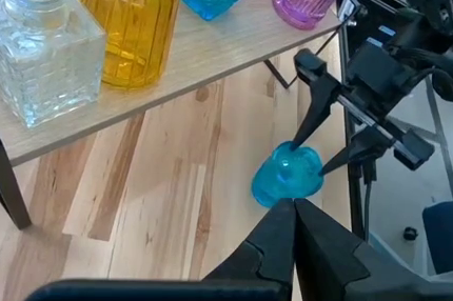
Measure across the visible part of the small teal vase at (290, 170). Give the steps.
True size ≈ 8.8 cm
Edges: (252, 182), (320, 162)
Apparent size = √((320 - 252)² + (182 - 162)²) = 71 px
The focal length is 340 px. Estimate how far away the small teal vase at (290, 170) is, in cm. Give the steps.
Depth = focal length × true size / apparent size = 340 × 8.8 / 71 = 42.1 cm
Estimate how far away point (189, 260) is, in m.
0.375
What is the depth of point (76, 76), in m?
0.209
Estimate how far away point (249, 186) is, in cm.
44.9
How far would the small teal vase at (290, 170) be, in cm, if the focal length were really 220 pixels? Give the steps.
Depth = focal length × true size / apparent size = 220 × 8.8 / 71 = 27.3 cm
